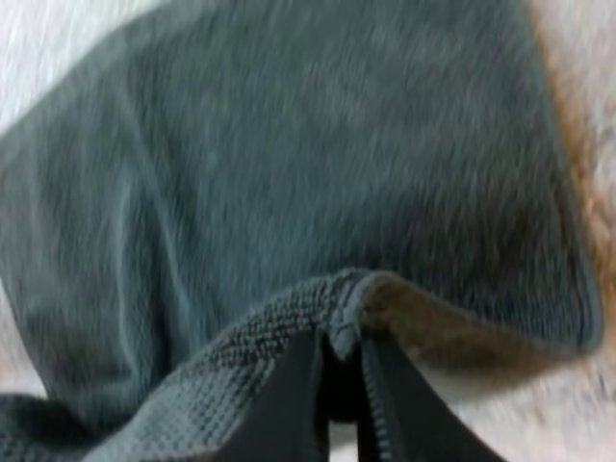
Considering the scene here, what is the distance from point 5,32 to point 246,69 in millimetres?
192

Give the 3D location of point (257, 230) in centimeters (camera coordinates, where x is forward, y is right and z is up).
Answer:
(16.8, -1.6, 0.3)

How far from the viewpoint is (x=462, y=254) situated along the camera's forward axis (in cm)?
14.1

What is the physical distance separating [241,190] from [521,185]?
0.076 meters

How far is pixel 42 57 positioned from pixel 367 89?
0.199 metres

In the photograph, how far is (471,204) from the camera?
13.9 cm

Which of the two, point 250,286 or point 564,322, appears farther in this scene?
point 250,286

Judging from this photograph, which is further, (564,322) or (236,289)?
(236,289)

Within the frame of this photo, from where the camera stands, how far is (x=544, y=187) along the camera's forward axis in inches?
5.25

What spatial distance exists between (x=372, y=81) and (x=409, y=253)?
0.045 meters

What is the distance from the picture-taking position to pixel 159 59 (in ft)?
0.576

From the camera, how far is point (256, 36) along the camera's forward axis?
162 mm

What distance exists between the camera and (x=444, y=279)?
0.474ft

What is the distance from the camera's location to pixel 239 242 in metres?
0.172

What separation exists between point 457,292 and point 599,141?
0.069 m

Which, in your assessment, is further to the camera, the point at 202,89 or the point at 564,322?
the point at 202,89

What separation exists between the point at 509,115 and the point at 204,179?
0.286 ft

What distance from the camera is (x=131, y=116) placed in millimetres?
181

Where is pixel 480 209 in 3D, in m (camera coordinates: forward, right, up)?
(0.139, 0.039, 0.007)

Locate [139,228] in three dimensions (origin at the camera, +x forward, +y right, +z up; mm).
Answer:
(188, -56, 4)

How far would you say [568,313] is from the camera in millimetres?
132
